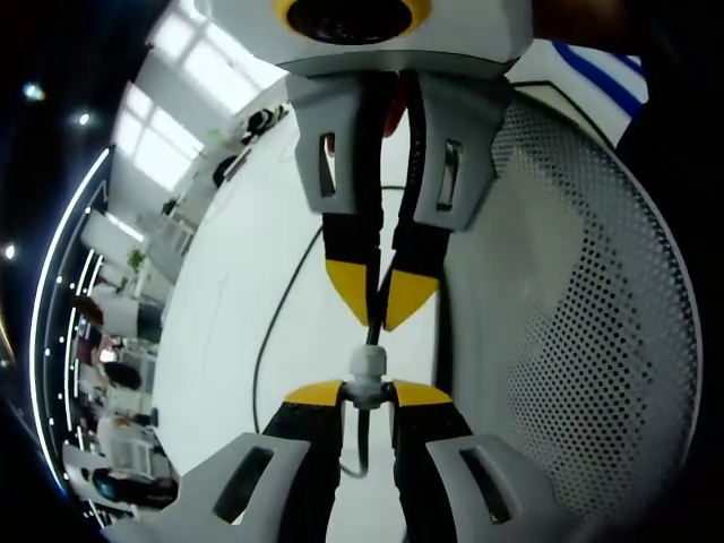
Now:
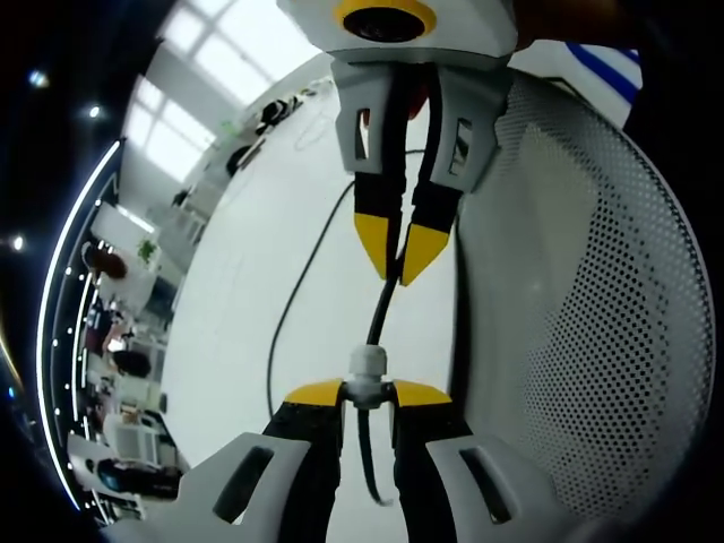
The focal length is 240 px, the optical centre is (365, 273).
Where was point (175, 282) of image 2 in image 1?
[164, 293]
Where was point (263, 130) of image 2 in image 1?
[248, 140]
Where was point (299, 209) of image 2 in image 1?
[282, 223]
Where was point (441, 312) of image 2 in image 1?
[422, 329]
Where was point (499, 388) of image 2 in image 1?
[481, 404]
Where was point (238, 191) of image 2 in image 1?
[224, 203]
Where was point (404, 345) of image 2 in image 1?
hidden
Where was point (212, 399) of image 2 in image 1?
[202, 413]
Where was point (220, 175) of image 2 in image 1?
[207, 185]
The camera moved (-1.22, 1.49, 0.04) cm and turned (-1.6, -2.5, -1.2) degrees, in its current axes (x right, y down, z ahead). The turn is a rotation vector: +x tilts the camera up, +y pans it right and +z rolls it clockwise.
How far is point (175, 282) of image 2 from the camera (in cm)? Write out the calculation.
In image 1: (164, 293)
Lens distortion: too large to triangulate
Depth ≈ 240.2 cm
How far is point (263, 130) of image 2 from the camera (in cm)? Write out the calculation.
In image 1: (248, 140)
Lens distortion: too large to triangulate
Depth ≈ 126.5 cm
